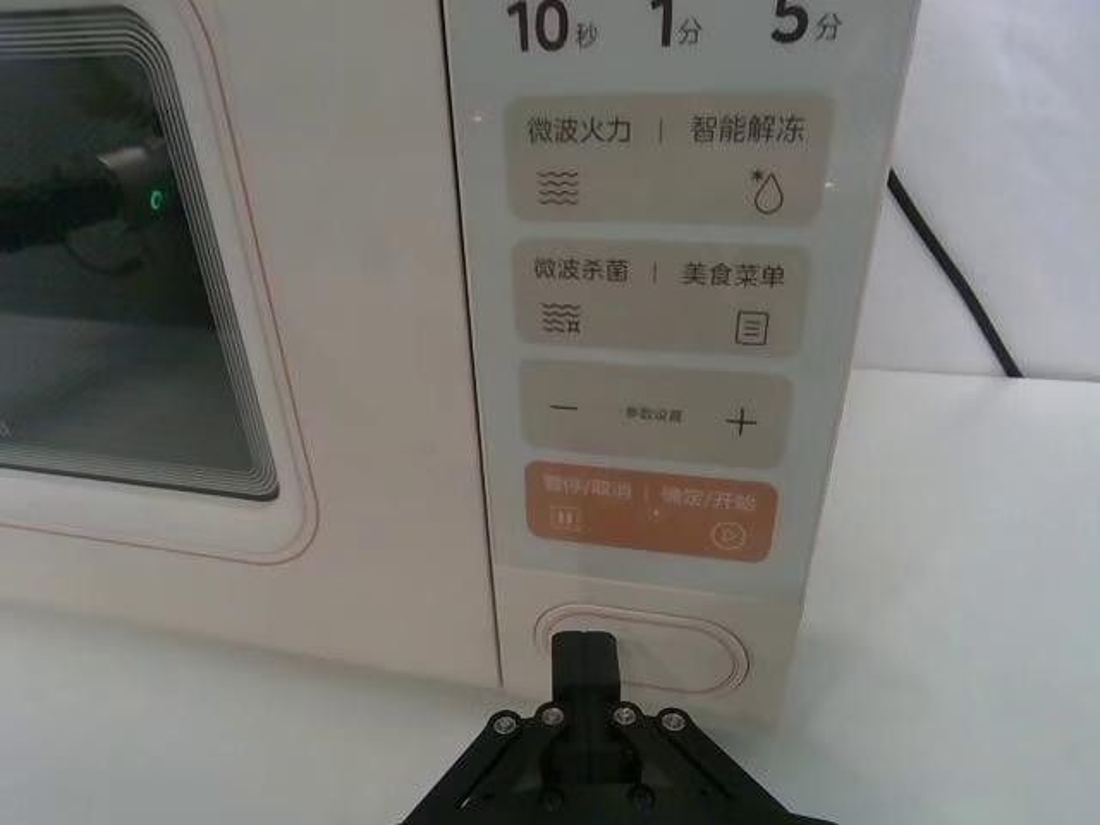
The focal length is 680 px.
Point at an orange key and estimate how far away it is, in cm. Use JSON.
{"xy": [652, 513], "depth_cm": 15.8}
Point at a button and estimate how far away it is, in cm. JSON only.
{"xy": [688, 650], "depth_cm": 17.7}
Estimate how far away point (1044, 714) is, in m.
0.210
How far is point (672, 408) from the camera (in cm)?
14.4
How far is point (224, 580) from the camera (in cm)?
21.0
